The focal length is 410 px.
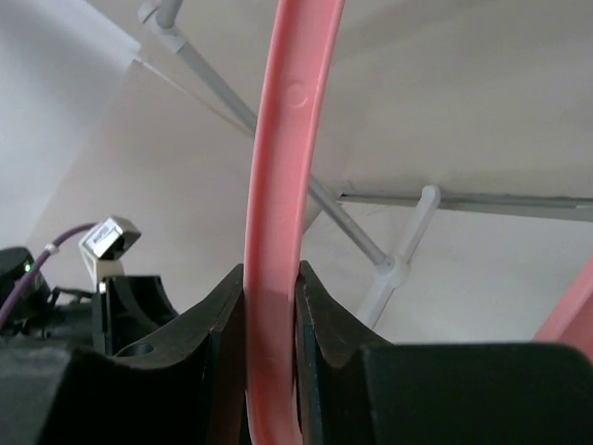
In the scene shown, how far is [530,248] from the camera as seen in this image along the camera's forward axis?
542 millimetres

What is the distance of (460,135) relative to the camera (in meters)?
0.562

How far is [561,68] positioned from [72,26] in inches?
34.91

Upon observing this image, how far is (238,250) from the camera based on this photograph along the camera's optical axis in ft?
3.311

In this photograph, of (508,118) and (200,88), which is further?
(200,88)

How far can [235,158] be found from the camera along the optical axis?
97.8cm

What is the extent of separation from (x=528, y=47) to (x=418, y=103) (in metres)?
0.176

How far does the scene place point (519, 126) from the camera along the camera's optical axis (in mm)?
483

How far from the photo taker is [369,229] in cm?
84.7

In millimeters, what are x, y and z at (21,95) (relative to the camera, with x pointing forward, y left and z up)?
(814, 568, 262)

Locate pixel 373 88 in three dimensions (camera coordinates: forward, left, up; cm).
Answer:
(57.4, -10.8, 19.0)

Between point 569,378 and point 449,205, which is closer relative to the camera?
point 569,378

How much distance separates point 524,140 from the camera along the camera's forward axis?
1.637 feet

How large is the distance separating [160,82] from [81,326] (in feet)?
2.164

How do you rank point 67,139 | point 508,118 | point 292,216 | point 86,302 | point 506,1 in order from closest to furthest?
1. point 292,216
2. point 506,1
3. point 86,302
4. point 508,118
5. point 67,139

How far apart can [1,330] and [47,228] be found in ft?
1.736

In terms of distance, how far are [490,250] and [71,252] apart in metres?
0.806

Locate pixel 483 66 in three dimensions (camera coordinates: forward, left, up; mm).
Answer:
(431, -199, 166)

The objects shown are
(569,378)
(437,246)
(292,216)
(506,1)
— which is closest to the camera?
(569,378)

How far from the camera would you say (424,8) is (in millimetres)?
408

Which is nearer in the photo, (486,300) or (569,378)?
(569,378)

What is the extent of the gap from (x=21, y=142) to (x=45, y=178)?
0.282ft

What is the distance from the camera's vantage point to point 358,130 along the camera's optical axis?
70.9 cm
